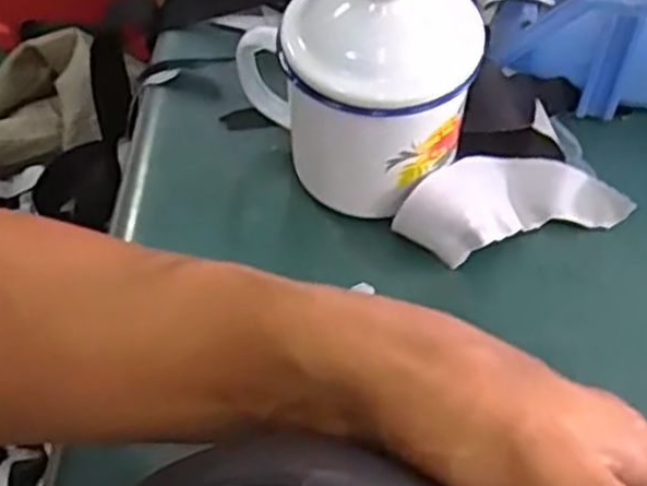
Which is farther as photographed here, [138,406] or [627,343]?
[627,343]

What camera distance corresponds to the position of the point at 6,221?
0.272 metres

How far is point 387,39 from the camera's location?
0.332m

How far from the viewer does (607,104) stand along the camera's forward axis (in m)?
0.427

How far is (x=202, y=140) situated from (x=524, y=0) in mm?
183

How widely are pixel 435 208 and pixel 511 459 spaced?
0.185 m

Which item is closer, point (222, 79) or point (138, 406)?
point (138, 406)

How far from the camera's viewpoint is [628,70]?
409mm

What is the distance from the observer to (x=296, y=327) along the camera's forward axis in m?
0.227

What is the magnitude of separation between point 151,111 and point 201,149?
1.56 inches

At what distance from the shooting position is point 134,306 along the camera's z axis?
0.801 feet

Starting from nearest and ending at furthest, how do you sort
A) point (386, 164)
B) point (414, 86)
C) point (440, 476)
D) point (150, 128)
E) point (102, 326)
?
point (440, 476) → point (102, 326) → point (414, 86) → point (386, 164) → point (150, 128)

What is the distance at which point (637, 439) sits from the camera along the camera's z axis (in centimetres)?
22.5

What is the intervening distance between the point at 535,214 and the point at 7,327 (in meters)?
0.248

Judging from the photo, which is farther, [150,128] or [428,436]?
[150,128]

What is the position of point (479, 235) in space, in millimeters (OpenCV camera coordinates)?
(69, -4, 369)

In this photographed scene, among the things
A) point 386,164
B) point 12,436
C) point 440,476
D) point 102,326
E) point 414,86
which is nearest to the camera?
point 440,476

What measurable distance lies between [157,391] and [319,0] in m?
0.187

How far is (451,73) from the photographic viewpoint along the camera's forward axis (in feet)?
1.084

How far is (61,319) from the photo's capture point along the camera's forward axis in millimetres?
247

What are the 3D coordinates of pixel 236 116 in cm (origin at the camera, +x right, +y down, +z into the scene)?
(-4.5, -6.6, 43.2)

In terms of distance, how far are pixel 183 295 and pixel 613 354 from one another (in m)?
0.213

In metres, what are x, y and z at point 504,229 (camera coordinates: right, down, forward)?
(0.083, -0.006, 0.379)
